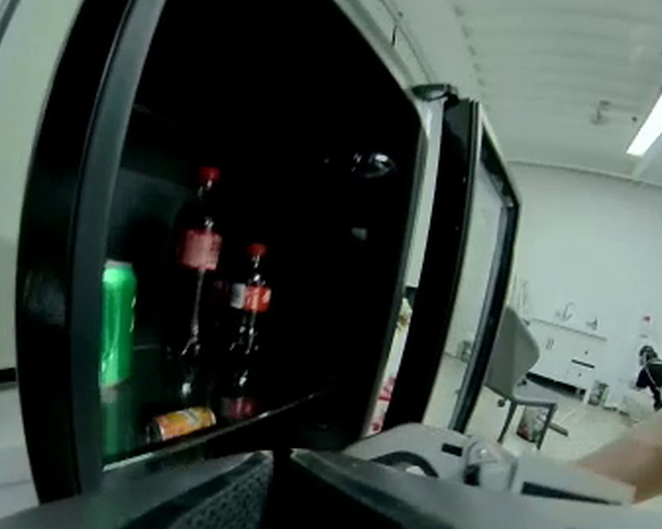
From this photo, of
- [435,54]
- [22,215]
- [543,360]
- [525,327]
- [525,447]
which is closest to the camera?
[22,215]

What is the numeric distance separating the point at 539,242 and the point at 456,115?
4067 millimetres

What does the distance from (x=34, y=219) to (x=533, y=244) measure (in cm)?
444.6

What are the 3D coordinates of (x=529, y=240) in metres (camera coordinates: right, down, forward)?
(2.563, -0.357, 3.622)

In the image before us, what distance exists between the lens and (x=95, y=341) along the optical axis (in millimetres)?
97

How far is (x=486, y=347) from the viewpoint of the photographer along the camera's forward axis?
60.7cm

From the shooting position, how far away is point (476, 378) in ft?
1.980

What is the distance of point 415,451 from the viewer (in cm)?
17.4

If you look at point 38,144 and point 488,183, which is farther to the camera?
point 488,183

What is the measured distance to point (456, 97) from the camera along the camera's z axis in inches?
13.74

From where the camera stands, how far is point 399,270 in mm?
358

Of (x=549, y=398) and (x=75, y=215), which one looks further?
(x=549, y=398)

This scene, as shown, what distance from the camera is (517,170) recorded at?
3.817 metres

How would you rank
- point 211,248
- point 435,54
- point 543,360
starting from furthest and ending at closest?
1. point 543,360
2. point 435,54
3. point 211,248

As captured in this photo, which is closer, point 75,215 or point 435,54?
point 75,215

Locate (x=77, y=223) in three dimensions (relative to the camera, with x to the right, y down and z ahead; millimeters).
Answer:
(-92, -19, 87)

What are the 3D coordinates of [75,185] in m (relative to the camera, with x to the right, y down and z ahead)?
(-0.092, -0.033, 0.085)

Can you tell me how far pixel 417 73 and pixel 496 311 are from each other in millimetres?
2294

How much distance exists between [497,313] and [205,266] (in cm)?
58.2

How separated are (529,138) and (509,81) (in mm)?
1218

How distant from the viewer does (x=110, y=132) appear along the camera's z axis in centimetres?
9.3

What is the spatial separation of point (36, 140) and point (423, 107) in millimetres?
381

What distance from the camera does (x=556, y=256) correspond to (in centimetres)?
342.7
